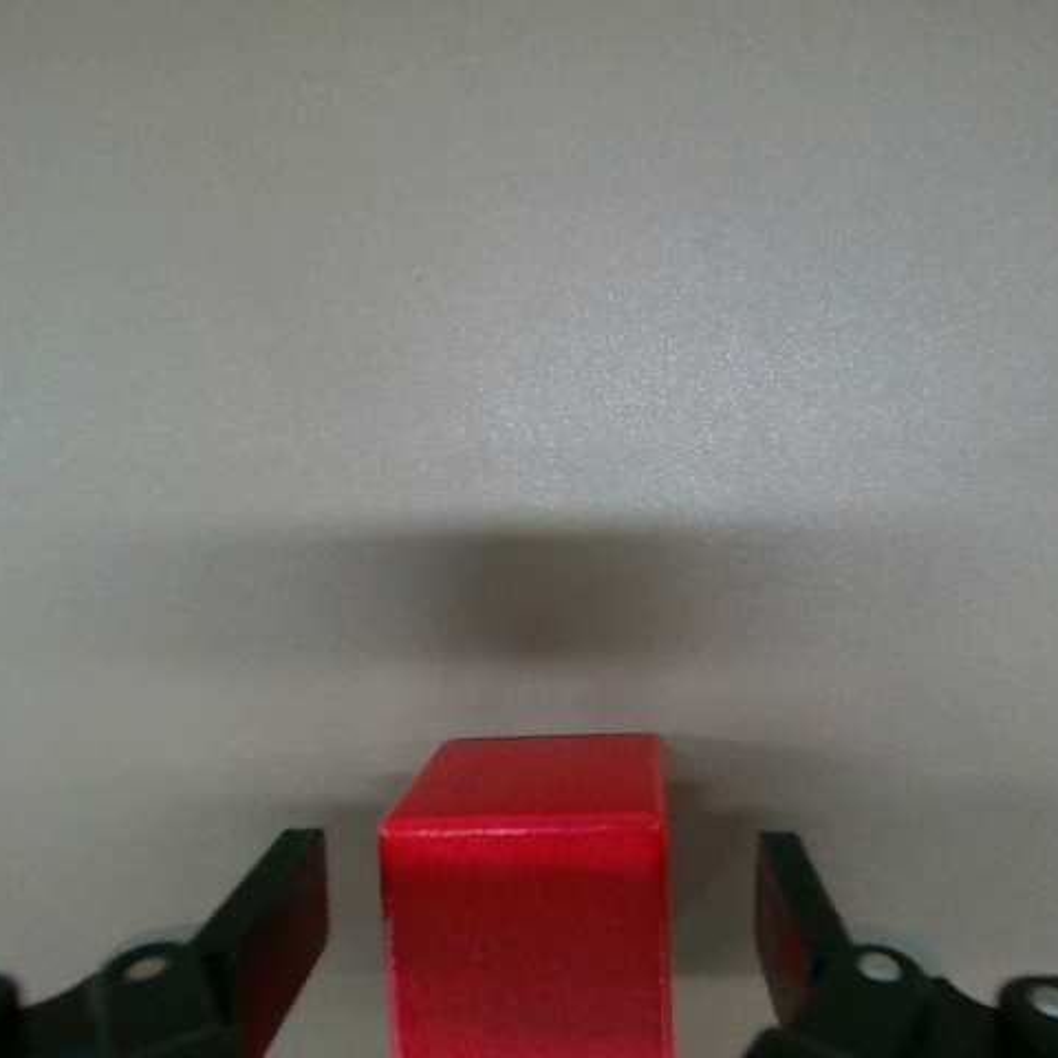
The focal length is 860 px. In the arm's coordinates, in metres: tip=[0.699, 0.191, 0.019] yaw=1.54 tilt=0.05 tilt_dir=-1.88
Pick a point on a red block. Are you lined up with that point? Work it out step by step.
Red block: at (523, 849)
Spot straight below the gripper: (541, 861)
Error right in the picture ≈ 0.000 m
Error up in the picture ≈ 0.011 m
Picture right, in the arm's axes = (cos(yaw), sin(yaw)) = (cos(1.54), sin(1.54)) = (0.031, 1.000)
Picture up, in the arm's axes = (-sin(yaw), cos(yaw)) = (-1.000, 0.031)
Move = error right × picture right + error up × picture up = 0.000 × (0.031, 1.000) + 0.011 × (-1.000, 0.031) = (-0.011, 0.000) m
Target = tip + move = (0.699, 0.191) + (-0.011, 0.000) = (0.688, 0.191) m
Distance to move = √((-0.011)² + 0.000²) = 0.011 m
Lined up (within 0.02 m)? 0.011 < 0.02, so yes
